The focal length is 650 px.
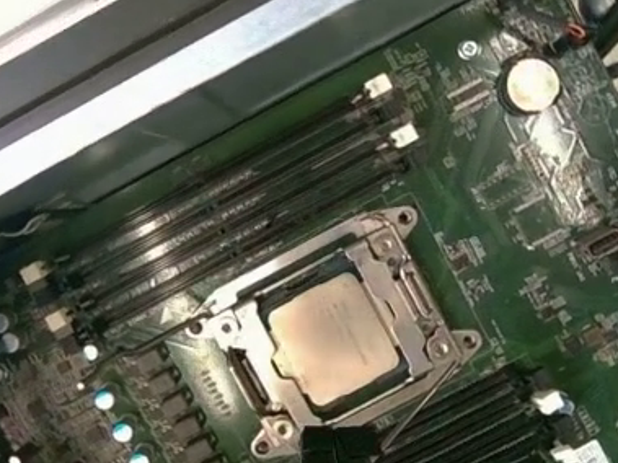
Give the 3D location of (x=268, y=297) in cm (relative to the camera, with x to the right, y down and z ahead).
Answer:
(-1.6, 2.6, 25.8)

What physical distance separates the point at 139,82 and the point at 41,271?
0.162 m

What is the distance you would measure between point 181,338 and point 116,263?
0.132 ft

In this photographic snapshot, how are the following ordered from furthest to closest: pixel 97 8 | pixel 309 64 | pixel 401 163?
1. pixel 401 163
2. pixel 309 64
3. pixel 97 8

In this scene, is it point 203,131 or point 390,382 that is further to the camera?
point 390,382

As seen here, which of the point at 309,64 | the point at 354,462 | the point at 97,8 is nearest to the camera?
the point at 97,8

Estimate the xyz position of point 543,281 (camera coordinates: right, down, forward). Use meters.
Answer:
(0.094, 0.020, 0.261)

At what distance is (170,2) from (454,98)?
0.171 m

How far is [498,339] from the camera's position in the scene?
0.264 m

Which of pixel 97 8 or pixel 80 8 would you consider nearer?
pixel 97 8

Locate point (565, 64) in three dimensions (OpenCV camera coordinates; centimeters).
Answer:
(10.1, -6.6, 25.3)

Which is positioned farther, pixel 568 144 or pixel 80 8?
pixel 80 8

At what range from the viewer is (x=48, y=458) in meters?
0.269

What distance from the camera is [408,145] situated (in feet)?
0.826

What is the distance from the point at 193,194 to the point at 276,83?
0.063 metres

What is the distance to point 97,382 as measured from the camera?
10.46 inches

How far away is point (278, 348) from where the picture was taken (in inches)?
10.15

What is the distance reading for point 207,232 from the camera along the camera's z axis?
25.8 centimetres

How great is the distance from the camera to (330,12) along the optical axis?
0.346 ft

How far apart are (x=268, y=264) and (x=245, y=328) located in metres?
0.027

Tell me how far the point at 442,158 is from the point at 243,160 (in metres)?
0.079

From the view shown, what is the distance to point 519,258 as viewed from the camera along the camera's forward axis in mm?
261

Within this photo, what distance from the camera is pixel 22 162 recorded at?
10.7cm
